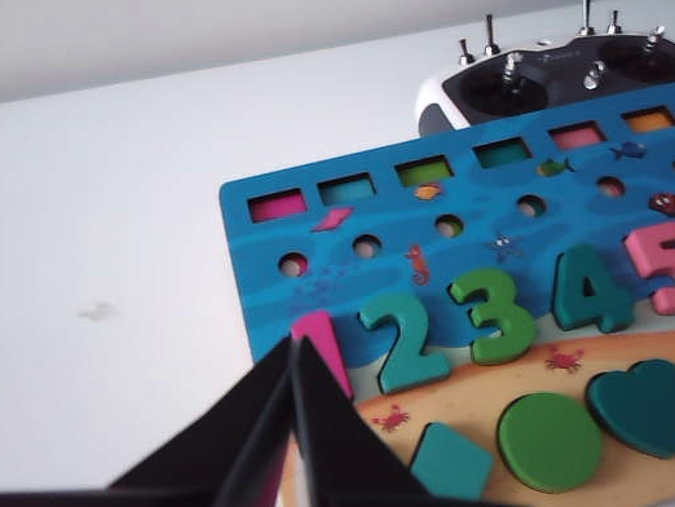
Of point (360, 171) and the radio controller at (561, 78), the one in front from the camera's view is point (360, 171).
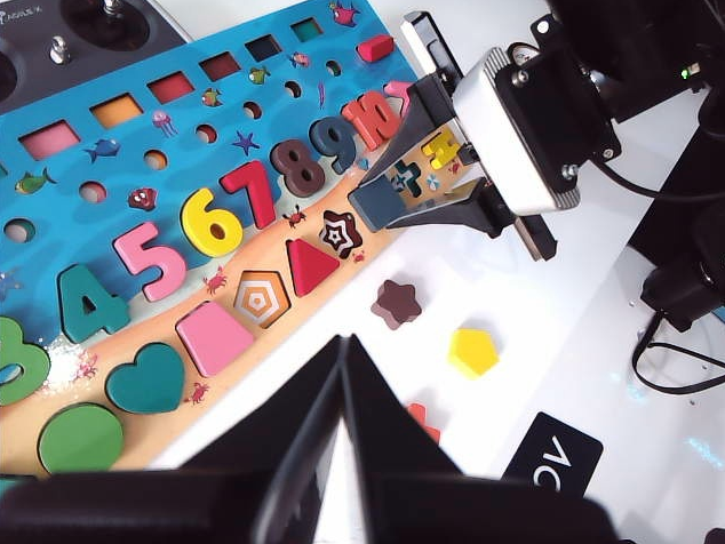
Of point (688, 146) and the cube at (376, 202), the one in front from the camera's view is the cube at (376, 202).
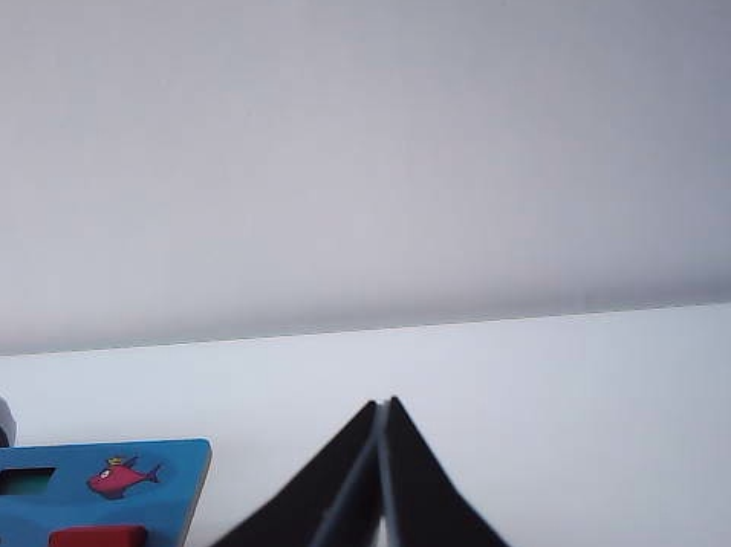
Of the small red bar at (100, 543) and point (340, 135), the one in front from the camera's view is the small red bar at (100, 543).
